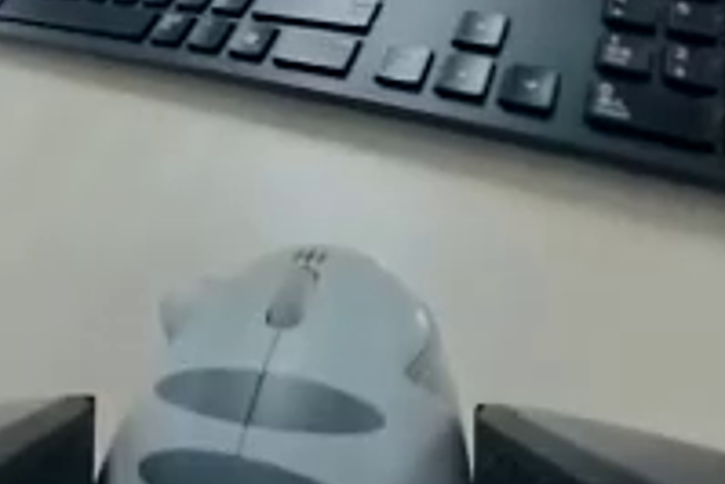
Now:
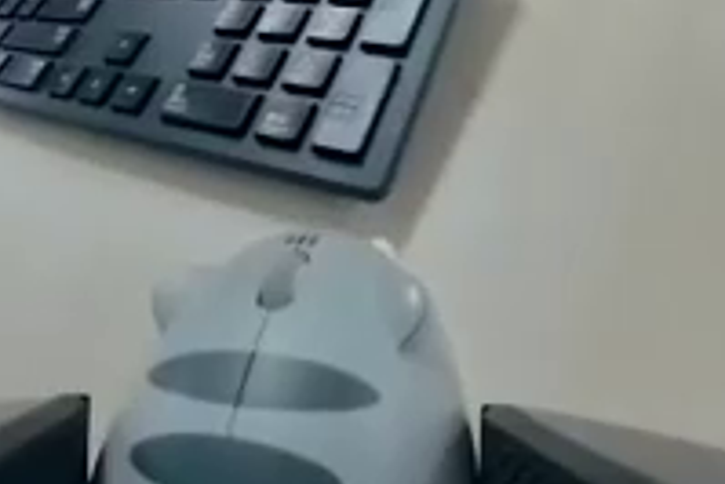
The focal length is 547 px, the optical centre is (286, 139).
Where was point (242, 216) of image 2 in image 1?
[698, 243]
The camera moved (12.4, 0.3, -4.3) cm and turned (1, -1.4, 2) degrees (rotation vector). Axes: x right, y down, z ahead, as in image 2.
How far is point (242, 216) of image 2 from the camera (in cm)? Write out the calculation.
In image 1: (698, 243)
Lens distortion: too large to triangulate
Depth by eye ~ 16.2 cm
